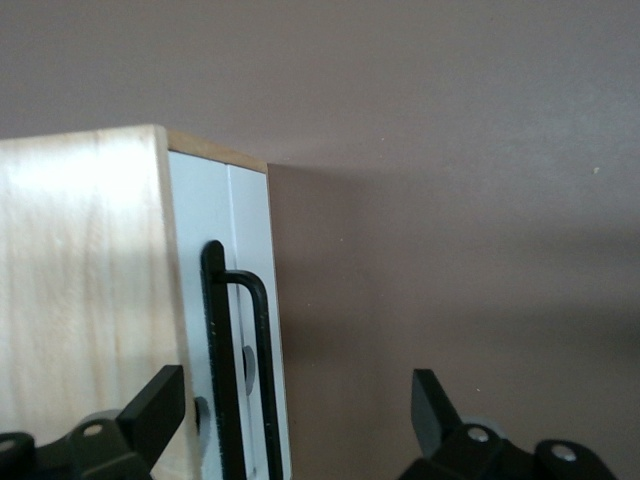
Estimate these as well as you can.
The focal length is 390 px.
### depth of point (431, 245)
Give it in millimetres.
It's roughly 383 millimetres from the lens.

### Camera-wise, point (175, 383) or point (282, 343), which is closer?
Point (175, 383) is in front.

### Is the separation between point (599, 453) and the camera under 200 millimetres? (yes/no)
No

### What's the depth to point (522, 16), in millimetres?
The depth is 352 millimetres.

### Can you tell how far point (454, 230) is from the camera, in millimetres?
About 379 millimetres.

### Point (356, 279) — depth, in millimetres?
I'd estimate 397 millimetres.

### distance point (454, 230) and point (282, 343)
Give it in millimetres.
They're about 212 millimetres apart.

